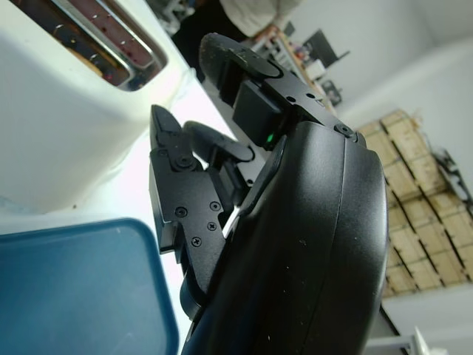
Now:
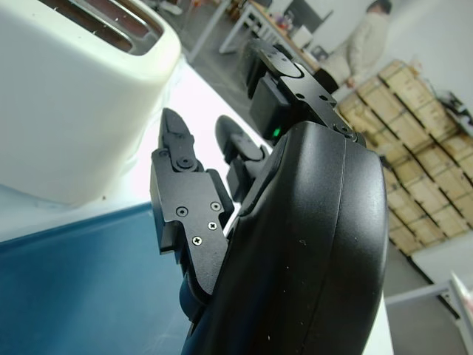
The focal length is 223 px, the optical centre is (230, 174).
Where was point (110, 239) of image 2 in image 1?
[70, 252]
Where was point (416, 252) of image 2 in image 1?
[387, 299]
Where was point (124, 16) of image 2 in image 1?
[132, 39]
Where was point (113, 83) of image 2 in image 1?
[97, 116]
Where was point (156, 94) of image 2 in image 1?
[142, 127]
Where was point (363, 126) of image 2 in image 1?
hidden
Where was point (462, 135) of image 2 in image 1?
[449, 193]
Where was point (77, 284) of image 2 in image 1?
[25, 295]
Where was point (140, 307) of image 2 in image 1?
[84, 329]
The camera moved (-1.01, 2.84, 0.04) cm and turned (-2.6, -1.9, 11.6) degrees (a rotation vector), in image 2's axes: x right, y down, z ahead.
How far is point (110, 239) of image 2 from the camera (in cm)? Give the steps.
Same point in image 1: (70, 252)
Lens distortion: small
Without the rotation = (70, 252) rotated by (2.6, 1.9, -11.6) degrees = (101, 268)
Parallax in y = 268 - 239 = 29 px
Pixels from centre = 268 - 174 = 94 px
Depth = (focal length * move down - pixels from centre * move ahead) / parallax = (223 * 2.84 - 94 * 0.04) / 29 = (633.32 - 3.76) / 29 = 629.56 / 29 = 21.7 cm
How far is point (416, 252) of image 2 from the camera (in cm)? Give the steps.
Same point in image 1: (387, 299)
Lens distortion: small
Without the rotation = (387, 299) rotated by (2.6, 1.9, -11.6) degrees = (416, 254)
Parallax in y = 254 - 252 = 2 px, too small to triangulate
Depth by eye: about 278.7 cm
